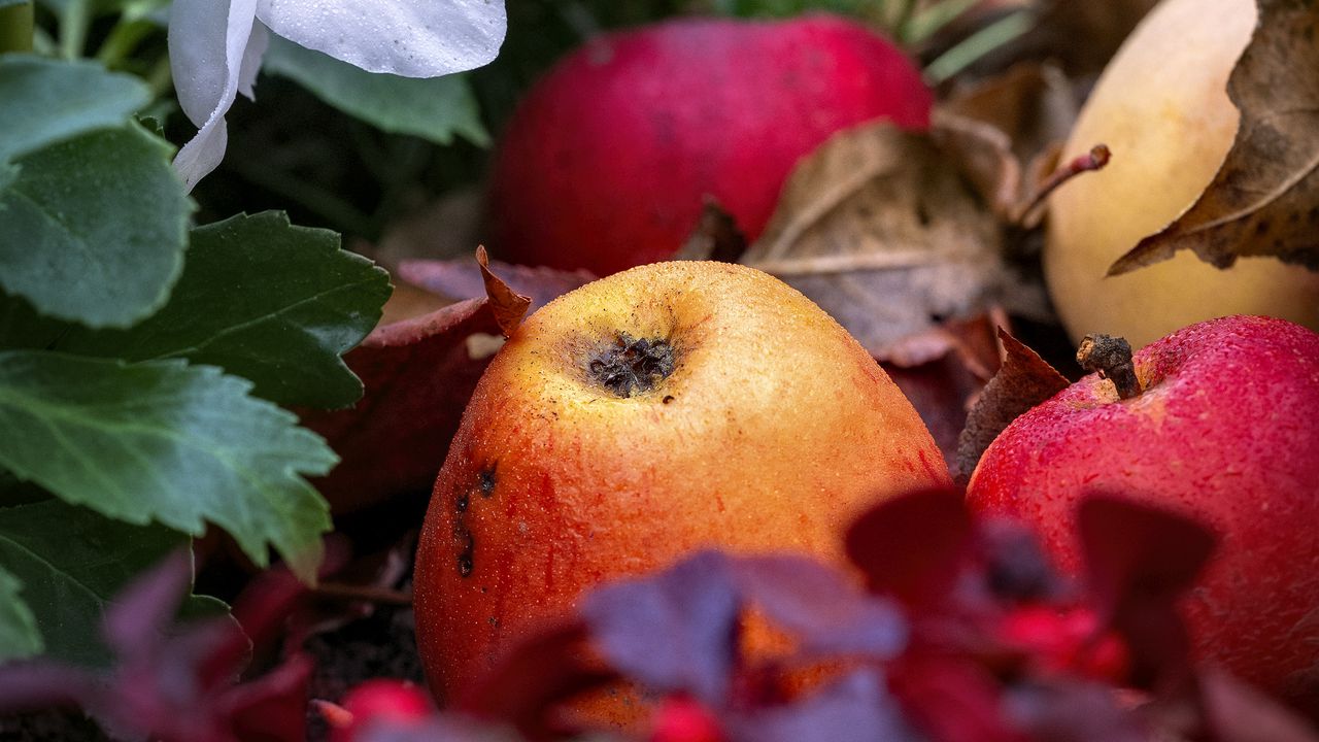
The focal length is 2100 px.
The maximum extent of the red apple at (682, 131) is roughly 3.3 inches.
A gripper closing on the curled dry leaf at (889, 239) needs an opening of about 2.0 inches.
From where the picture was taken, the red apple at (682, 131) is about 15.5 inches away.
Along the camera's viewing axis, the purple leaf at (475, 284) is 13.3 inches out.
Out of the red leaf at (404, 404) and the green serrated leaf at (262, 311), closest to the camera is the green serrated leaf.
